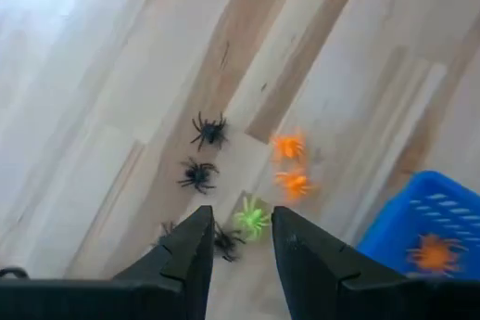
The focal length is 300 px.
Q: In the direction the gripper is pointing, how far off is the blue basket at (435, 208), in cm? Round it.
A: 7 cm
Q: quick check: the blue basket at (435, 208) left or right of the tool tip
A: right
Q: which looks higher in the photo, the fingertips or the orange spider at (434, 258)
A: the fingertips
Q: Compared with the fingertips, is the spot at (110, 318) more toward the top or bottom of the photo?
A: bottom
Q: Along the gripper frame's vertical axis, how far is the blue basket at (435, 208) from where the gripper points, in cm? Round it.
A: down: 3 cm
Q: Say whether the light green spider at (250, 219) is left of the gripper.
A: nope
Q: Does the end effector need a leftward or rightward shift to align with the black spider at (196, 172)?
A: left
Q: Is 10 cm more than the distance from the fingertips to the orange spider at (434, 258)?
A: nope
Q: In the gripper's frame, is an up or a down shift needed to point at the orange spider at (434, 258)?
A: down
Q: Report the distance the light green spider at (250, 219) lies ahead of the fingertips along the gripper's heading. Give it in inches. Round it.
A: 4 in
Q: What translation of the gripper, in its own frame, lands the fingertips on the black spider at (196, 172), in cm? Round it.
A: left: 3 cm; down: 3 cm; forward: 13 cm
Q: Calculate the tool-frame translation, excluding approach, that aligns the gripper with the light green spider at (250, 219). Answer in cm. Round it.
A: right: 1 cm; down: 6 cm
